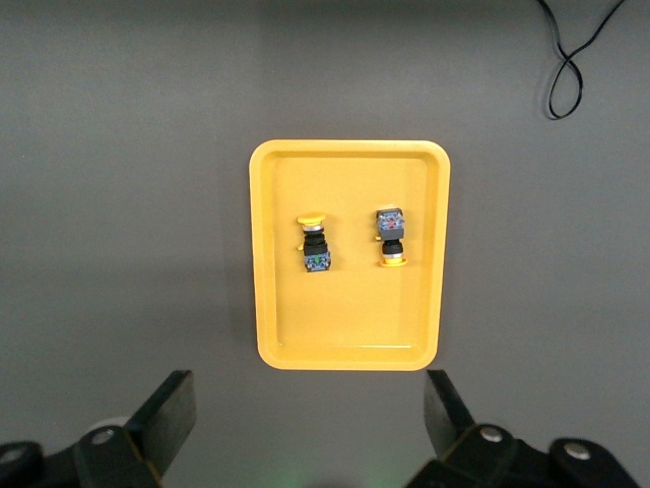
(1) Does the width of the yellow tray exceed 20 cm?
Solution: Yes
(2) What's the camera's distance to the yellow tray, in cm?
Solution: 60.0
